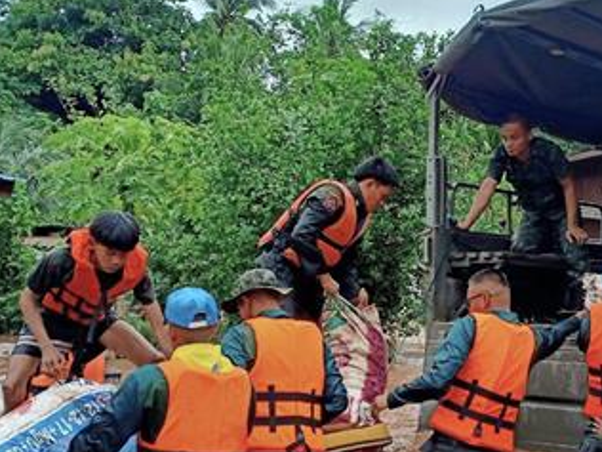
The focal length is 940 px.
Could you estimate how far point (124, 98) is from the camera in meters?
21.2

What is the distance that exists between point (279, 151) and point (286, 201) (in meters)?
0.58

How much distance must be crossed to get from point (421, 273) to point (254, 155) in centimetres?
379

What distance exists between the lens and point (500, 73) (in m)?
6.79

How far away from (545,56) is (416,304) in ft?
15.3

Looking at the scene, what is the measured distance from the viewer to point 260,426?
4269 millimetres

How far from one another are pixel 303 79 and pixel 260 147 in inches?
48.4

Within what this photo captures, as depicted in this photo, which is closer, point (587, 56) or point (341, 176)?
point (587, 56)

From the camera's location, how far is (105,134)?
16.1 m

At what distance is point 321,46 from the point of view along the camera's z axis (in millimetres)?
18869

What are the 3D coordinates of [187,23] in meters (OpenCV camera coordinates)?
(-2.80, -5.08, 24.77)

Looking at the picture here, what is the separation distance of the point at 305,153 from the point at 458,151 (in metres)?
2.70

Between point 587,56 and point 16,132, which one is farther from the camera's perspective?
point 587,56

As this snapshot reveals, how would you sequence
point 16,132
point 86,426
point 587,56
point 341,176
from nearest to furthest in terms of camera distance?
point 86,426, point 16,132, point 587,56, point 341,176

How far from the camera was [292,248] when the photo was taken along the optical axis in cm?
551

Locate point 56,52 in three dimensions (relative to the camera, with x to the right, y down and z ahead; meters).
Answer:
(-3.27, -2.33, 13.50)

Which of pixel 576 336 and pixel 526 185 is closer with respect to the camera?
pixel 576 336

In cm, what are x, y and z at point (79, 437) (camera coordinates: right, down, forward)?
(-87, 84, 385)

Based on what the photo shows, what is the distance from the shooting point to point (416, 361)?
13016mm

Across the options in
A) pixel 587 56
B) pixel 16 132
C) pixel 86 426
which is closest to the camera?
pixel 86 426

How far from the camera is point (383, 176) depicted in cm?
555

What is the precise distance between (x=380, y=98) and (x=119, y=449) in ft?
23.6

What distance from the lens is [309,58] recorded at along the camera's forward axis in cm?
1360
